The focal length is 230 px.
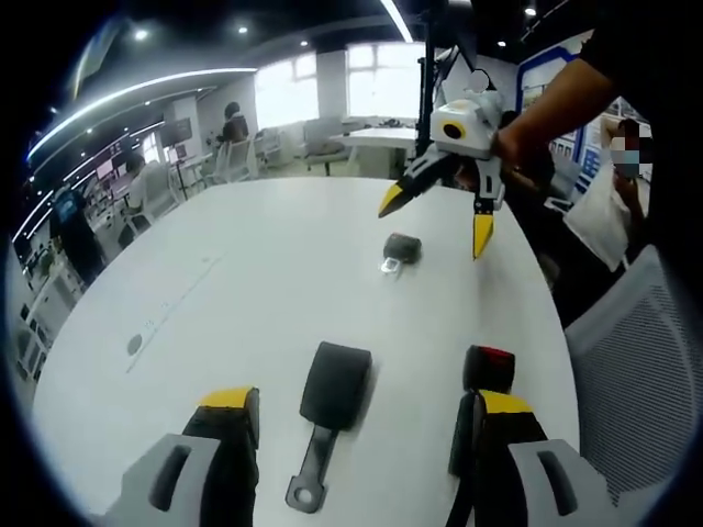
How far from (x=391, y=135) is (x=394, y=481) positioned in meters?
2.11

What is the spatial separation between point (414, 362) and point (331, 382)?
9.0 centimetres

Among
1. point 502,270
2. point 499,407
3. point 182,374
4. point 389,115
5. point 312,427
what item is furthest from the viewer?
point 389,115

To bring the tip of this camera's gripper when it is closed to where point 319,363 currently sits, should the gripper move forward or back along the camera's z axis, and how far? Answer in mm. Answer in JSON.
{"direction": "forward", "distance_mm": 78}

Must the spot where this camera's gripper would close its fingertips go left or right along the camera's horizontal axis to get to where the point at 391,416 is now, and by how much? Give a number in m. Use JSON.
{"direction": "right", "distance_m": 0.022}

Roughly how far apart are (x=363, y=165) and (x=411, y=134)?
22.05 inches

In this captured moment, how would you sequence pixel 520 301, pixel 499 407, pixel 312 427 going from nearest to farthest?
1. pixel 499 407
2. pixel 312 427
3. pixel 520 301

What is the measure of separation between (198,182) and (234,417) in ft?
12.10

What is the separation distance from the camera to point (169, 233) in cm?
51.7

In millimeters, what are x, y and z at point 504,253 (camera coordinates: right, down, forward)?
(257, -54, 363)

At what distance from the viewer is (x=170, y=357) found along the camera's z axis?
22.1 cm

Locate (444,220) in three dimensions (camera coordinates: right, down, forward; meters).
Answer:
(0.170, -0.131, 0.452)

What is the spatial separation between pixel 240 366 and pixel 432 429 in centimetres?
20.9

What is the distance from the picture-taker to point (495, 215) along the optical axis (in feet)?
1.56

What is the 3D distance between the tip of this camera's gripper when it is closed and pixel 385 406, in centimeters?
9.5

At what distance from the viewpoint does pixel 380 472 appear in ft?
0.47

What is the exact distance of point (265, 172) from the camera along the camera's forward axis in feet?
10.84

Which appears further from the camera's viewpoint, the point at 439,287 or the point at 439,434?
the point at 439,287

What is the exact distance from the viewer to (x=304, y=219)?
47.2cm

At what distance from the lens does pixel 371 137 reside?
1.61 m

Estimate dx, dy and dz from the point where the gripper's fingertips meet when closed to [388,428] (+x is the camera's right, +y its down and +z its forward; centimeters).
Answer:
(1.9, 7.0, 6.0)

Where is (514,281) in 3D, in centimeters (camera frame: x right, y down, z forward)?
(23.6, -0.2, 30.6)

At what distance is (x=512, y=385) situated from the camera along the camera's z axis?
0.19 meters

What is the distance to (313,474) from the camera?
0.14 m

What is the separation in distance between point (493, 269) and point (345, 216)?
1.000 feet

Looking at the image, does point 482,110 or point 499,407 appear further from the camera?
point 482,110
